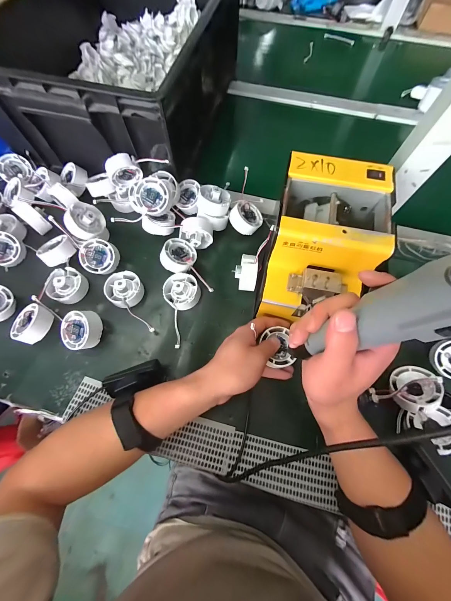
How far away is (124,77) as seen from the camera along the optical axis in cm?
50.0

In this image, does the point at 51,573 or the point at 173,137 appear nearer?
the point at 51,573

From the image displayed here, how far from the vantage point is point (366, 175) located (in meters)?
0.28

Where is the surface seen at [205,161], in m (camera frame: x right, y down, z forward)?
(-0.046, -0.316, 0.550)

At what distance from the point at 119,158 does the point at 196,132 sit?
0.565 feet

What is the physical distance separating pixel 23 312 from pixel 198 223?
290 millimetres

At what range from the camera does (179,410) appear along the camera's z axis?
26.2cm

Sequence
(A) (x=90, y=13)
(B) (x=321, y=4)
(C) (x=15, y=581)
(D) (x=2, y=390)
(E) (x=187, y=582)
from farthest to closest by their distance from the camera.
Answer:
(B) (x=321, y=4) > (A) (x=90, y=13) > (D) (x=2, y=390) > (E) (x=187, y=582) > (C) (x=15, y=581)

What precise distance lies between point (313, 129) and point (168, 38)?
67.3 centimetres

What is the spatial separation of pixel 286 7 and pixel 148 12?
1.469 ft

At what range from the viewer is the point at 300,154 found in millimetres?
295

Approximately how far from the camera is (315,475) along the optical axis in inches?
10.63

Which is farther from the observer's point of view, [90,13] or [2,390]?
[90,13]

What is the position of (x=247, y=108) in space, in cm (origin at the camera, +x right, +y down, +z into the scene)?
(8.7, -76.4, 96.4)

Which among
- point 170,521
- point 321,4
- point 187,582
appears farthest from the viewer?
point 321,4

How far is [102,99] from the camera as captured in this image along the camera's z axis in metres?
0.34

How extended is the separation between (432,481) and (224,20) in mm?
769

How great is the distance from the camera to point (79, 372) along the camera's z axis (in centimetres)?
34.5

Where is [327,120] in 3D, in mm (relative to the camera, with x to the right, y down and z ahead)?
(398, -705, 947)

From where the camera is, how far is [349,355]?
0.18m

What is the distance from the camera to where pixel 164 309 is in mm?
382

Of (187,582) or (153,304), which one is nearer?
(187,582)

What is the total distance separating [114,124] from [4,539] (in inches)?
20.20
